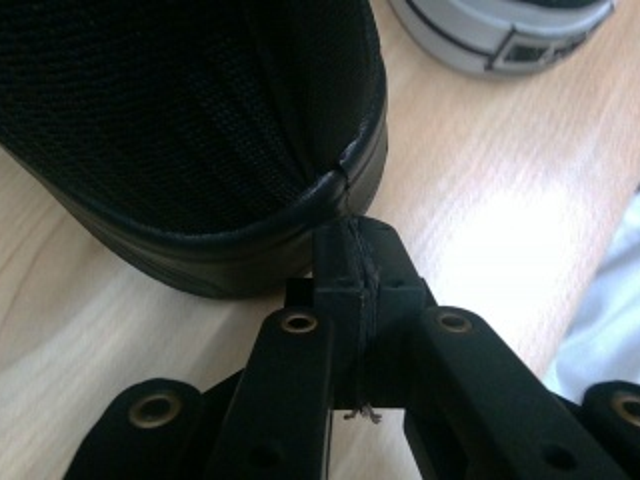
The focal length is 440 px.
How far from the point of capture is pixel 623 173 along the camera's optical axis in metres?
0.139

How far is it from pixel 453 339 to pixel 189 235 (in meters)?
0.057

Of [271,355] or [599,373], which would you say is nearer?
[271,355]

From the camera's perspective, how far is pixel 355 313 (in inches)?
3.08

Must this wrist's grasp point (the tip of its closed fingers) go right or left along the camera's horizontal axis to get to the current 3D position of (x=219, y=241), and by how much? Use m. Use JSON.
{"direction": "left", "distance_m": 0.029}

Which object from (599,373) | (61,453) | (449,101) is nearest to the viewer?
(61,453)

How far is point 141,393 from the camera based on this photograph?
60 millimetres

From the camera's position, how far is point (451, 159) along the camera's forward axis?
5.35 inches

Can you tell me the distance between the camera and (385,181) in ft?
0.435

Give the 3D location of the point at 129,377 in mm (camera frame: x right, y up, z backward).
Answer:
(-52, -37, -115)

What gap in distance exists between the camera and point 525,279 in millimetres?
128

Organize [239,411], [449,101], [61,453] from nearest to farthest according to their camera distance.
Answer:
[239,411]
[61,453]
[449,101]

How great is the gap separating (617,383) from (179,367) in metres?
0.098

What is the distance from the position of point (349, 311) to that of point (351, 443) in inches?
2.14

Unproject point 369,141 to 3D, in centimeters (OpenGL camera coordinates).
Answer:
(1.0, 2.0, -8.7)

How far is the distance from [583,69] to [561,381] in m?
0.117

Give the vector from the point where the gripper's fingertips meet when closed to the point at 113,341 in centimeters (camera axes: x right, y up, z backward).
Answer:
(-6.4, -2.0, -0.4)

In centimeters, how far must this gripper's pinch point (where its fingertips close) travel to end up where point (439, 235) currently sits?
3.4

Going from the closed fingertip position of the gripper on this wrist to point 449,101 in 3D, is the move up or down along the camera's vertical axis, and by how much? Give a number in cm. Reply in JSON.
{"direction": "up", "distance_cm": 5.2}

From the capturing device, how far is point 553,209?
134 millimetres

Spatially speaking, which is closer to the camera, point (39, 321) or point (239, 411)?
point (239, 411)

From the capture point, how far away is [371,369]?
0.267 ft

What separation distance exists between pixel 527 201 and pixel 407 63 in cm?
5.9

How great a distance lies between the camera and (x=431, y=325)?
0.243ft

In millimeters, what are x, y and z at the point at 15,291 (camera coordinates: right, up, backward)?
(-86, -14, -119)

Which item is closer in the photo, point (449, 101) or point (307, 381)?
point (307, 381)

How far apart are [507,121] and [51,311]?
14.8 centimetres
